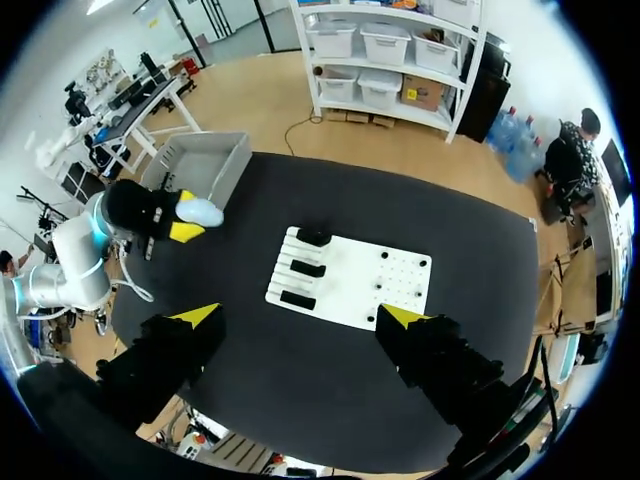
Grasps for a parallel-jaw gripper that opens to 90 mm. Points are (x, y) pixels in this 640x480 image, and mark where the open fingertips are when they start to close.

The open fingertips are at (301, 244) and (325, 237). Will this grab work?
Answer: No

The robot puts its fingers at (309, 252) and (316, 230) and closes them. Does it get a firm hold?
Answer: Yes

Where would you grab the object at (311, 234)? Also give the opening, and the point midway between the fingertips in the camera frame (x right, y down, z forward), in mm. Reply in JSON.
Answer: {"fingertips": [[294, 242], [337, 239]], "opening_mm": 83, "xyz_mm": [15, 14, 409]}

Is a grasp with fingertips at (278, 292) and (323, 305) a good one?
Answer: Yes

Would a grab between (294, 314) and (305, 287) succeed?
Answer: Yes

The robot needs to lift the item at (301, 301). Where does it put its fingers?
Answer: [[296, 311], [303, 290]]

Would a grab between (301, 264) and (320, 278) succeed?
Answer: No

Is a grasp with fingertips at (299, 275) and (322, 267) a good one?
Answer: No

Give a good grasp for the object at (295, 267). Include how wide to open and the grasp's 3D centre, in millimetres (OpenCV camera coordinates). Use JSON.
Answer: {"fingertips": [[306, 281], [312, 260]], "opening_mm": 41, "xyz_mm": [3, 68, 383]}

